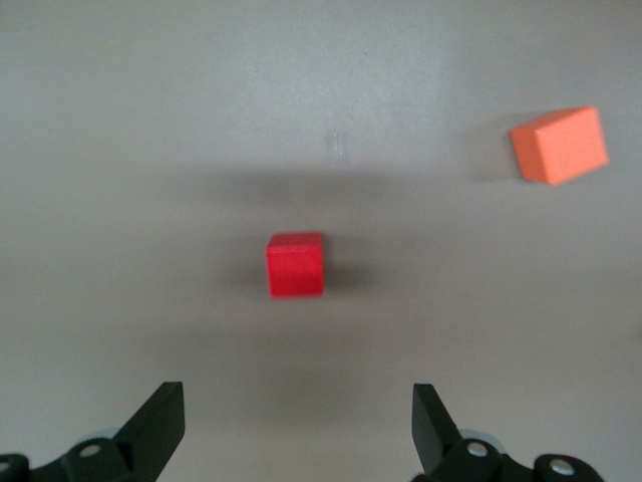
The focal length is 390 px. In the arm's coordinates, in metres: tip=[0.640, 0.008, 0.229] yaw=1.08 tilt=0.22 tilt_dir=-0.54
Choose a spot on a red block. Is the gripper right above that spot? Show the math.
Red block: at (293, 253)
Spot straight below the gripper: (314, 251)
Error right in the image ≈ -0.019 m
Error up in the image ≈ -0.001 m
Image right, in the arm's axes = (cos(yaw), sin(yaw)) = (cos(1.08), sin(1.08)) = (0.471, 0.882)
Image up, in the arm's axes = (-sin(yaw), cos(yaw)) = (-0.882, 0.471)
Move = error right * image right + error up * image up = -0.019 * (0.471, 0.882) + (-0.001) * (-0.882, 0.471) = (-0.008, -0.017) m
New position = tip + move = (0.640, 0.008) + (-0.008, -0.017) = (0.632, -0.009) m
Distance to move = sqrt((-0.008)^2 + (-0.017)^2) = 0.019 m
Lined up (within 0.02 m)? 0.019 < 0.02, so yes
